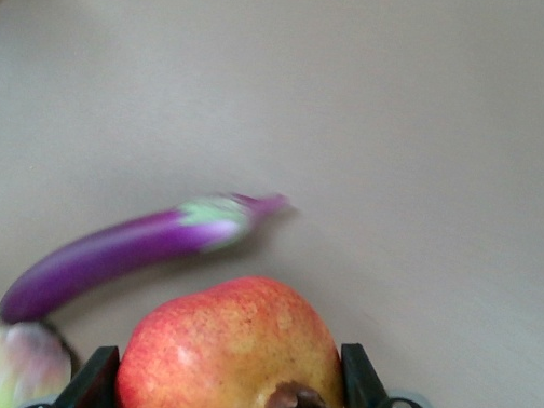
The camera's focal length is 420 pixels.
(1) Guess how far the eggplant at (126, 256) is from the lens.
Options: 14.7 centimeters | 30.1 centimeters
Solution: 30.1 centimeters
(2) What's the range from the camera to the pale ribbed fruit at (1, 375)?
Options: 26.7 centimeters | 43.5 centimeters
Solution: 26.7 centimeters
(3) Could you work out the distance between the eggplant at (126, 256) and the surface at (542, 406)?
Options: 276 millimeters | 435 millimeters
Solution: 276 millimeters
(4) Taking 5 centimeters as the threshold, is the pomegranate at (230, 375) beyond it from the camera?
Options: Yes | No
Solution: Yes
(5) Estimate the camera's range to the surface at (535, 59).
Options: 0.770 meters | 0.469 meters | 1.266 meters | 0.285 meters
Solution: 0.285 meters
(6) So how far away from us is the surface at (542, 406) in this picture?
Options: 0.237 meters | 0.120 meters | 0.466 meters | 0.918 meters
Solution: 0.237 meters
